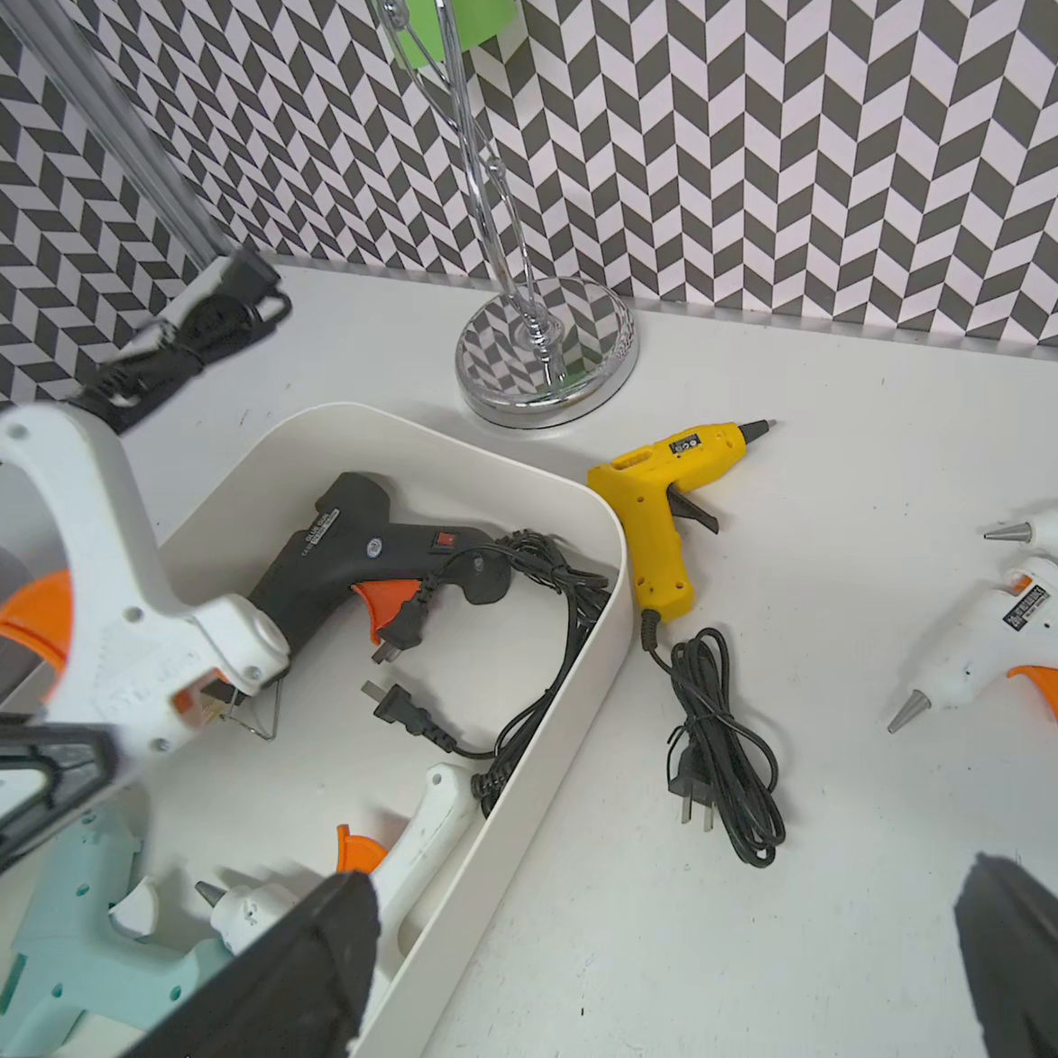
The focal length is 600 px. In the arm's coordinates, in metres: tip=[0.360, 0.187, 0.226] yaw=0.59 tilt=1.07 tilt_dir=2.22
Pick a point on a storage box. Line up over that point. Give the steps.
Storage box: at (318, 773)
Spot straight below the gripper: (683, 952)
Offset right in the picture ~ -0.195 m
Offset up in the picture ~ 0.075 m
Picture right, in the arm's axes = (cos(yaw), sin(yaw)) = (cos(0.59), sin(0.59)) = (0.831, 0.556)
Picture up, in the arm's axes = (-sin(yaw), cos(yaw)) = (-0.556, 0.831)
Move = offset right * picture right + offset up * picture up = -0.195 * (0.831, 0.556) + 0.075 * (-0.556, 0.831) = (-0.204, -0.046) m
Goal = tip + move = (0.360, 0.187) + (-0.204, -0.046) = (0.156, 0.141) m
Length of the move = sqrt((-0.204)**2 + (-0.046)**2) = 0.209 m
Already lined up (within 0.02 m)? 0.209 >= 0.02, so no
